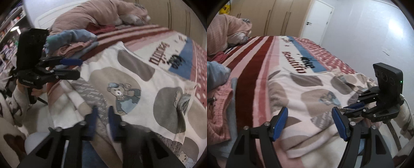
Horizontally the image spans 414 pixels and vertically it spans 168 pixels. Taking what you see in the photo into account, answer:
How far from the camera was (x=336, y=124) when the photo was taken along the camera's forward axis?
3.74 inches

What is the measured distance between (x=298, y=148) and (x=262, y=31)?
2096 millimetres

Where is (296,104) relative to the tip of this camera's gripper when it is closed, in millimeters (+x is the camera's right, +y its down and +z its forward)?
(-26, 0, 20)

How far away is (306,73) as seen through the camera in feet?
1.03

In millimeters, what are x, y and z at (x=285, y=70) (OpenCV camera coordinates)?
(-68, -46, 208)

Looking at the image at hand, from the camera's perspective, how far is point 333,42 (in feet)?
7.06

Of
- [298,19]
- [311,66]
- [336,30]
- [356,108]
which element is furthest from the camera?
[336,30]

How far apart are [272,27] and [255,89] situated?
1.95 meters

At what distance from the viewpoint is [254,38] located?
68.7 centimetres

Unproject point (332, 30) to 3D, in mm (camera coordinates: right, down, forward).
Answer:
(760, -1861, 2073)

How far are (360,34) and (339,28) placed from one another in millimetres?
816

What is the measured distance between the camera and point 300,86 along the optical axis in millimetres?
198

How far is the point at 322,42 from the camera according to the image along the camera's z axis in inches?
103.07

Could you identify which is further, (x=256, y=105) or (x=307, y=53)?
(x=307, y=53)

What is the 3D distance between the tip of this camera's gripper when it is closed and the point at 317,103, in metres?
0.05

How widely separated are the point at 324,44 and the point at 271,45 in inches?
99.36

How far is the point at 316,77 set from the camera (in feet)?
0.86

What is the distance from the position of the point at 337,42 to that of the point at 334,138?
2493 mm

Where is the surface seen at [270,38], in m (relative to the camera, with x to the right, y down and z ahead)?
(-0.479, -0.584, 0.738)

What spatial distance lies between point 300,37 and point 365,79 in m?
2.59

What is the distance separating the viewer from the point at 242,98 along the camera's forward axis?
138mm

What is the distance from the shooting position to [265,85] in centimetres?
19.5

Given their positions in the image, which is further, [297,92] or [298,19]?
[298,19]

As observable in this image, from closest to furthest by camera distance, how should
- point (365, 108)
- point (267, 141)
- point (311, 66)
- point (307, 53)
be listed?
point (267, 141), point (365, 108), point (311, 66), point (307, 53)

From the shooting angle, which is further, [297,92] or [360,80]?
[360,80]

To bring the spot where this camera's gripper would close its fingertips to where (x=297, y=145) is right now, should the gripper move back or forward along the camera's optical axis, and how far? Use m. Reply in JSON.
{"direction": "back", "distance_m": 0.038}

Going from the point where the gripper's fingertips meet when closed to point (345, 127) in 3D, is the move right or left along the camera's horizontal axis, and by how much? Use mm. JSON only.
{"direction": "right", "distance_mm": 38}
